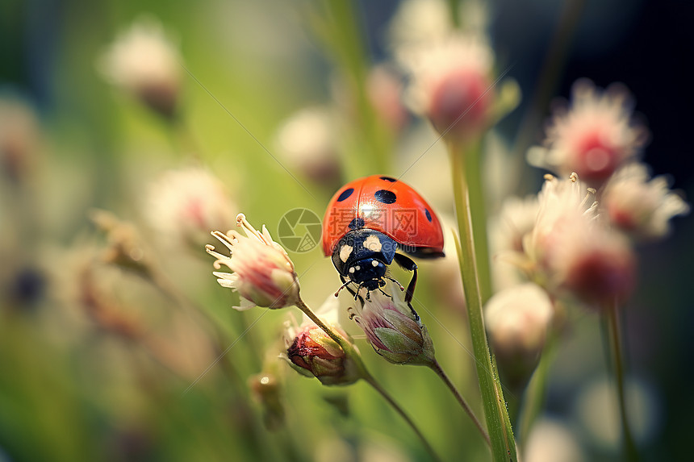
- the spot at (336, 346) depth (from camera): 1.8 in
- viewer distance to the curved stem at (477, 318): 1.6 in
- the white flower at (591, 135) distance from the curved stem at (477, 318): 0.7 in
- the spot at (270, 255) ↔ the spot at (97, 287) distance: 0.8 in
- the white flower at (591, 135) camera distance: 2.1 in
